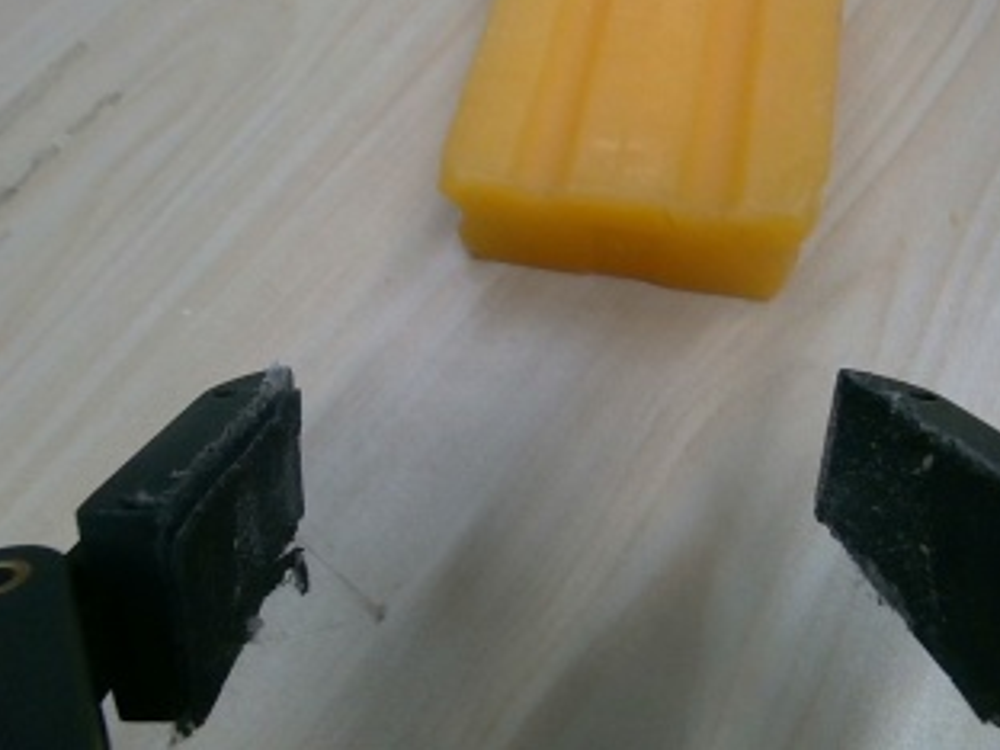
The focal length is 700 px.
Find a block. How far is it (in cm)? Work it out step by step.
Position in the image: (645, 116)
Opposite edges: (457, 114), (831, 143)
Apparent size = sqrt((831 - 457)^2 + (143 - 114)^2) = 375 px
True size ≈ 7.0 cm
Depth = focal length * true size / apparent size = 700 * 7.0 / 375 = 13.1 cm
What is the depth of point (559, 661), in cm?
12.6
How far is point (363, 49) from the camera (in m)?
0.191
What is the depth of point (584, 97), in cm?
13.4
